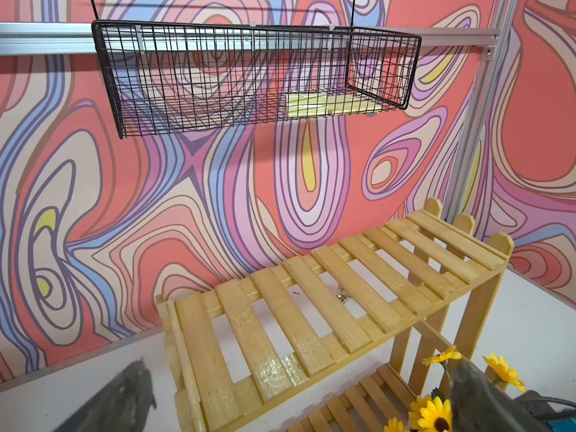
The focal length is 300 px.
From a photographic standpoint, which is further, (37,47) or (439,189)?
(439,189)

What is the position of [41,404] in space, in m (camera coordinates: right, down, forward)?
(-0.361, 0.259, 0.457)

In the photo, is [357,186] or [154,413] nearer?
[154,413]

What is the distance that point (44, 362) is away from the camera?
524mm

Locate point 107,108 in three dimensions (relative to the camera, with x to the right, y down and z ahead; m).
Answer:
(-0.254, -0.142, 0.429)

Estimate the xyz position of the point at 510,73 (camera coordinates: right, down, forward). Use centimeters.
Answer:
(50.4, -30.3, 66.6)

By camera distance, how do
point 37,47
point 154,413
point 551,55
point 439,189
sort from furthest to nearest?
point 439,189
point 551,55
point 154,413
point 37,47

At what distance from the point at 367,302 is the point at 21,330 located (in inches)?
21.82

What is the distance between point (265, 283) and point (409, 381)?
324 millimetres

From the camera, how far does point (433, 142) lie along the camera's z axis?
75.3 centimetres

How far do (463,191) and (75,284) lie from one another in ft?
3.008

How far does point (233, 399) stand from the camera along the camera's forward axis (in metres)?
0.172

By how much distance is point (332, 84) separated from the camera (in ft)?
1.844

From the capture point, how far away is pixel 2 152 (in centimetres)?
39.5

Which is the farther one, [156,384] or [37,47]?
[156,384]

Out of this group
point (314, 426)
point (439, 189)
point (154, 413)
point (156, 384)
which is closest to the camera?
point (314, 426)

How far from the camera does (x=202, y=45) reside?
408 mm

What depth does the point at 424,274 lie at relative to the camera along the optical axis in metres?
0.257

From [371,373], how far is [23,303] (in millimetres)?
549

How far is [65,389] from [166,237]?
9.97 inches

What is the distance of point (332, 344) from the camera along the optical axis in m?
0.205

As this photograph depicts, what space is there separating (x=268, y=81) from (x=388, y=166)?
0.364 m

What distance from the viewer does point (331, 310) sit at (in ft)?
0.739
